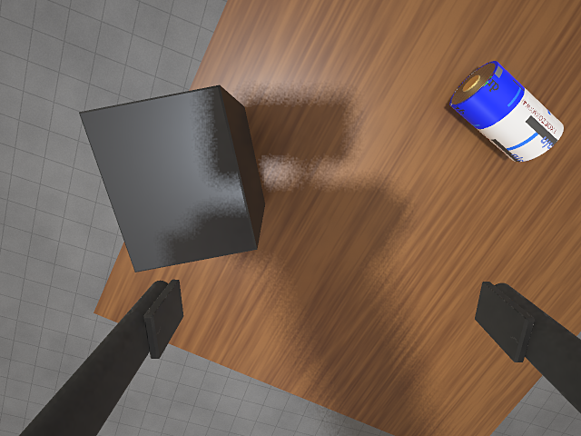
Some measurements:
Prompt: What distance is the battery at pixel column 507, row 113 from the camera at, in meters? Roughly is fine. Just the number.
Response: 0.18

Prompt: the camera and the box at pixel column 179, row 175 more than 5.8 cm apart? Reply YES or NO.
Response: YES.

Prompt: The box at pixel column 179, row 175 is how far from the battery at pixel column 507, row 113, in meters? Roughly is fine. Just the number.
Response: 0.19

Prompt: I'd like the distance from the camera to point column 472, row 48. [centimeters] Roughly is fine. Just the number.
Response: 20

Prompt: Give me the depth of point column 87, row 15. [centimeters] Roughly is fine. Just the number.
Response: 19

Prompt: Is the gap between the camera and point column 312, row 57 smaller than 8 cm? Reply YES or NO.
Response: NO.

